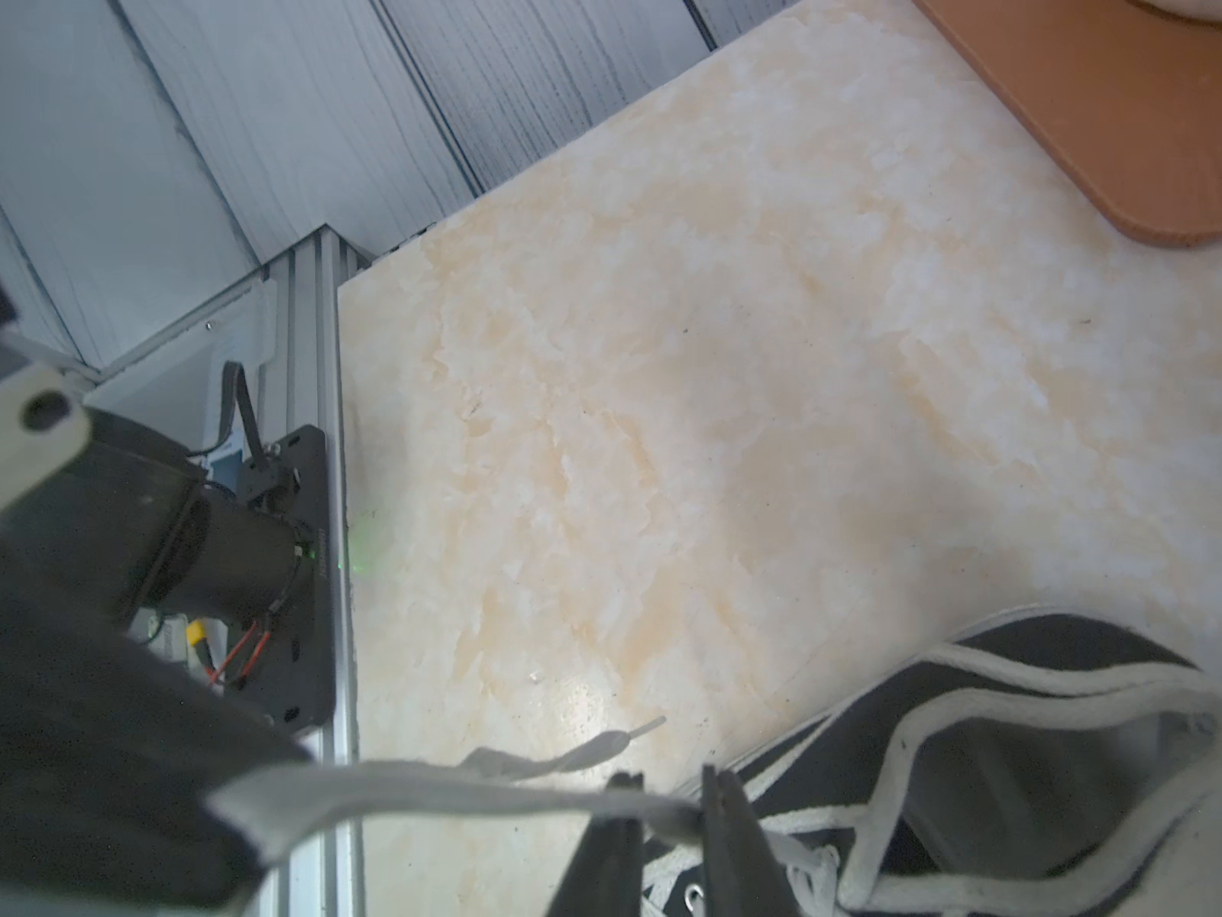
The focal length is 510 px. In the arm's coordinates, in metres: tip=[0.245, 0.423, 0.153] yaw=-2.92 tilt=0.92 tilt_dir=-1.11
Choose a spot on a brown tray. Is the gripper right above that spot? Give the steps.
Brown tray: pixel (1200, 125)
Going straight down, the gripper lands at: (762, 757)
Offset right in the picture ~ 0.219 m
Offset up in the picture ~ 0.252 m
Picture right, in the arm's axes = (cos(yaw), sin(yaw)) = (cos(-2.92), sin(-2.92)) = (-0.976, -0.220)
Picture up, in the arm's axes = (-sin(yaw), cos(yaw)) = (0.220, -0.976)
Move = offset right * picture right + offset up * picture up = 0.219 * (-0.976, -0.220) + 0.252 * (0.220, -0.976) = (-0.158, -0.294) m
New position = tip + move = (0.245, 0.423) + (-0.158, -0.294) = (0.087, 0.129) m
Distance to move = sqrt((-0.158)**2 + (-0.294)**2) = 0.334 m
Lined up (within 0.02 m)? 0.334 >= 0.02, so no
